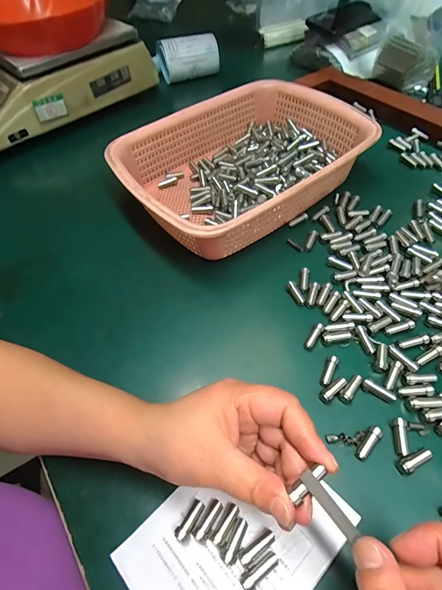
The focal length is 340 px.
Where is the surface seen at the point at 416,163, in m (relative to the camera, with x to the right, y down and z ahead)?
(0.274, -0.185, 0.471)

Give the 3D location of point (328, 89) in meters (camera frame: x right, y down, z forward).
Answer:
(0.186, -0.354, 0.578)

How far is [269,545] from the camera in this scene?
0.225m

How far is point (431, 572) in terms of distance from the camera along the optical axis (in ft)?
0.540

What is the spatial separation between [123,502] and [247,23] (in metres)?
1.088

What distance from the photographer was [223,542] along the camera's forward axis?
0.740 feet

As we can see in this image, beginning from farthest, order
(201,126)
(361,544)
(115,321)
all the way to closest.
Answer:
1. (201,126)
2. (115,321)
3. (361,544)

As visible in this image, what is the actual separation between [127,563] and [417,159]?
0.561m

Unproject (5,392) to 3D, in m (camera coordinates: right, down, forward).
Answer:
(-0.156, 0.071, 0.243)

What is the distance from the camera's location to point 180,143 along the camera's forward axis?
1.533ft

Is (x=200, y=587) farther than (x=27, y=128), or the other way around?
(x=27, y=128)

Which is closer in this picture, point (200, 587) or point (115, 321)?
point (200, 587)

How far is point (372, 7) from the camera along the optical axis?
2.206ft

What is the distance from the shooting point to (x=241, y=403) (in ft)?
0.676

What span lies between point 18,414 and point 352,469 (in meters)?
0.252

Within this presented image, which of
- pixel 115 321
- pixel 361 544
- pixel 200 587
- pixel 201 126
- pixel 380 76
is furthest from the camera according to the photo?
pixel 380 76

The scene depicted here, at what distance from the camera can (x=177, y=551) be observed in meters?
0.229

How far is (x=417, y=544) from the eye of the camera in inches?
6.49

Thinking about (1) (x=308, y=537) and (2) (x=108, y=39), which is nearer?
(1) (x=308, y=537)

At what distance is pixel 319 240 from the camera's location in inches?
15.53

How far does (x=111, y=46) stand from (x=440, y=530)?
721mm

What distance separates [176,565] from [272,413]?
127 millimetres

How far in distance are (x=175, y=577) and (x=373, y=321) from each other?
258 mm
